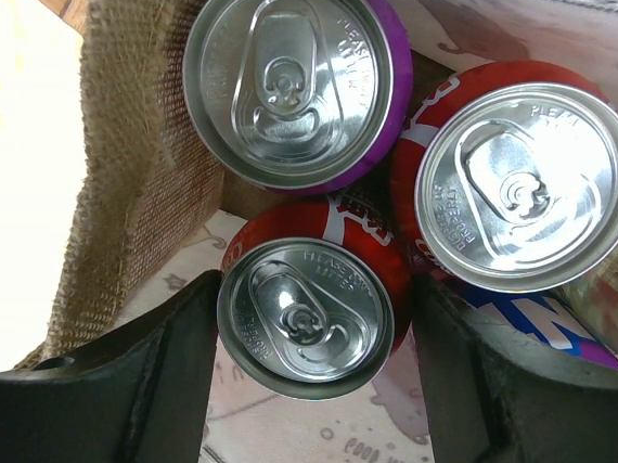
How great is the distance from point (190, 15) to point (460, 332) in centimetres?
9.8

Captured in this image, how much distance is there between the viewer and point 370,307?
120mm

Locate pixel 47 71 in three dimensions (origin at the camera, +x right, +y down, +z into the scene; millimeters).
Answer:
(-146, -89, 235)

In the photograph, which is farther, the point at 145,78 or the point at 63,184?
the point at 63,184

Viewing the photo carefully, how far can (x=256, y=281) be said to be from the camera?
0.407 ft

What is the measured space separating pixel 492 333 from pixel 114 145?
0.09 m

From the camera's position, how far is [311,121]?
0.11m

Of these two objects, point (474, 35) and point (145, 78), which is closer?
point (145, 78)

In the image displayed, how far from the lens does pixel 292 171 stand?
115 millimetres

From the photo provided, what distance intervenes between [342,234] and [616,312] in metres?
0.08

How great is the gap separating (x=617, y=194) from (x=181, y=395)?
11.8cm

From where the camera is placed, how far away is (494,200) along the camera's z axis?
0.352ft

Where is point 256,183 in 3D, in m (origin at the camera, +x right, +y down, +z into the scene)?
(-0.015, -0.013, 0.119)

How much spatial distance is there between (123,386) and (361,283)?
67mm

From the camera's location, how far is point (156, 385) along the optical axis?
8.6cm

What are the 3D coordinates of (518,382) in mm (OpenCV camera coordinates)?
(34, 24, 67)

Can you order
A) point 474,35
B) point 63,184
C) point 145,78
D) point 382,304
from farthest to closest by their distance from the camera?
1. point 63,184
2. point 474,35
3. point 382,304
4. point 145,78

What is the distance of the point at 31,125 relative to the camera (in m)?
0.25

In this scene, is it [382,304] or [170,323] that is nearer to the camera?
[170,323]

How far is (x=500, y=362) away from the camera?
7.4 cm

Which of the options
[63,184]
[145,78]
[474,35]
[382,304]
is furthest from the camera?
[63,184]

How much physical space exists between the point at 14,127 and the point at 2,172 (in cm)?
3.1

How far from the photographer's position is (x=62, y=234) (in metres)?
0.27
